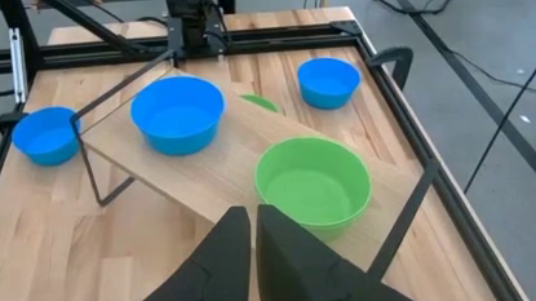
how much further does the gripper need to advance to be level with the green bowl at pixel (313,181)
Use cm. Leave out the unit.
33.7

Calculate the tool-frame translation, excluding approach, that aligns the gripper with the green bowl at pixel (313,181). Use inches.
4.0 right / 5.6 down

